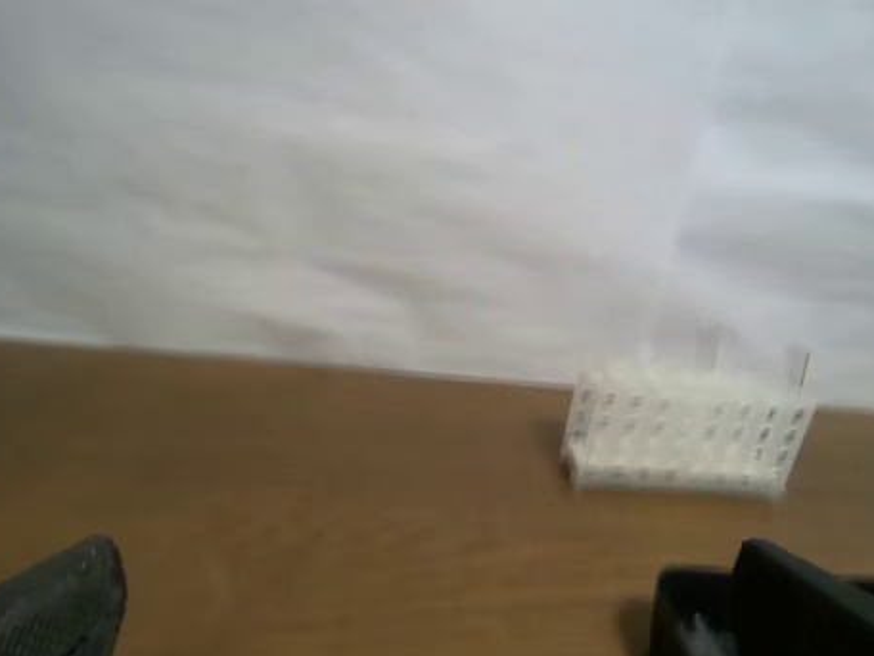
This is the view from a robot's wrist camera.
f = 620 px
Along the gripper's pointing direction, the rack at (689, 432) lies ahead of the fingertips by 339mm.
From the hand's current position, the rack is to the right.
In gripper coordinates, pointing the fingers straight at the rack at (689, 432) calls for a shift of 198mm to the right and 200mm down.
